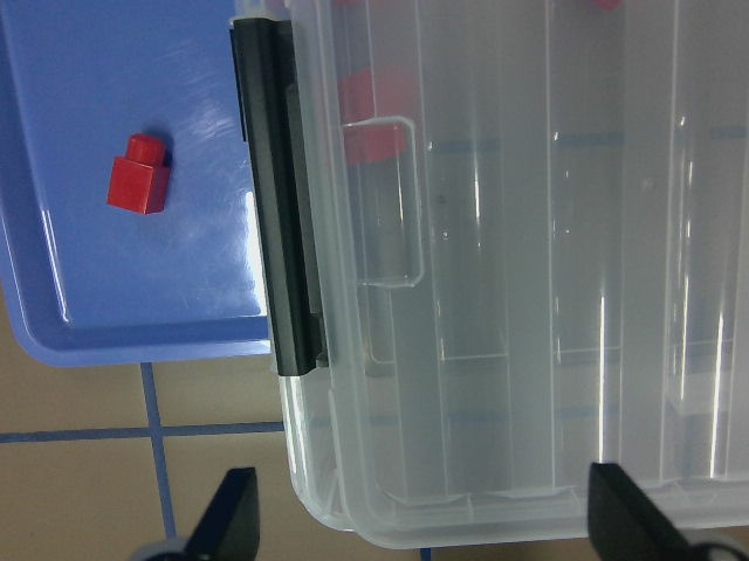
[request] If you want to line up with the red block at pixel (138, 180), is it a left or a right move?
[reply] left
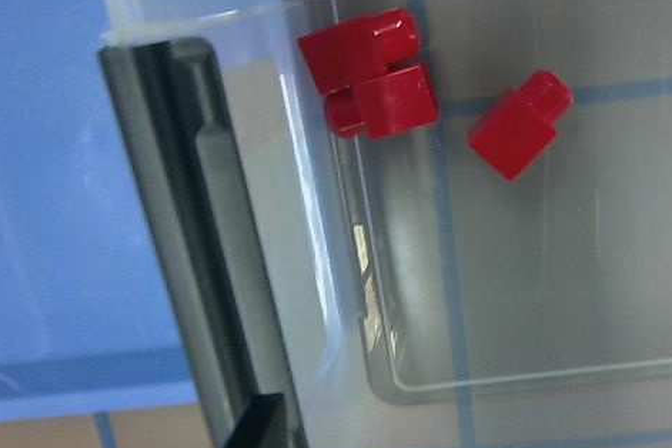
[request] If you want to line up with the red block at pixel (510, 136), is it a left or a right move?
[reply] right
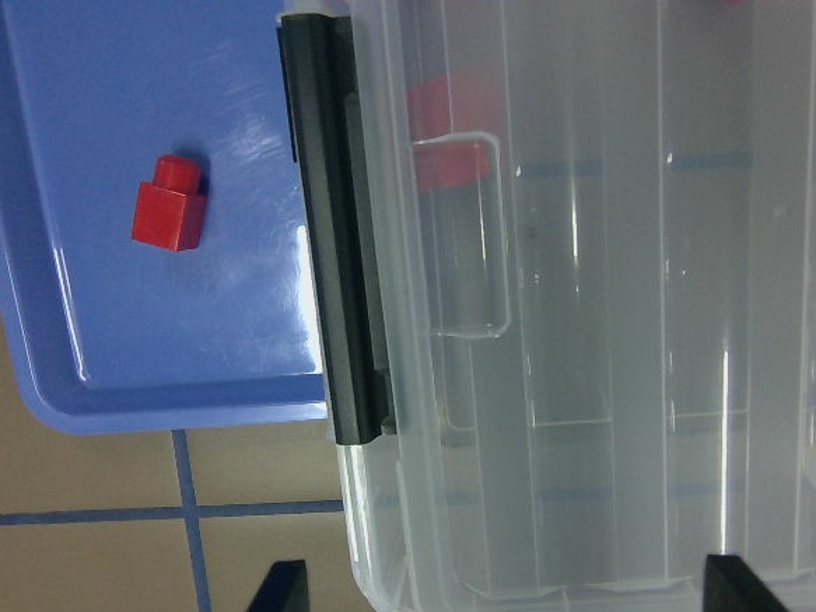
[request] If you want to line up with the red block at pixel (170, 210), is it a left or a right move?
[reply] left
